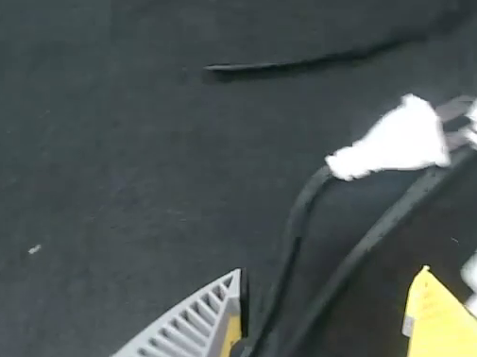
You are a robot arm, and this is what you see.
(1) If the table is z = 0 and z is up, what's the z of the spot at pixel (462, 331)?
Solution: Approx. 7.0 centimeters.
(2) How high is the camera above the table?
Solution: Approx. 17.1 centimeters.
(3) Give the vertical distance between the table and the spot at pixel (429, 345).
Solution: Approx. 7.6 centimeters.
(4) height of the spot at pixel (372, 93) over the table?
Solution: Approx. 0.0 centimeters.
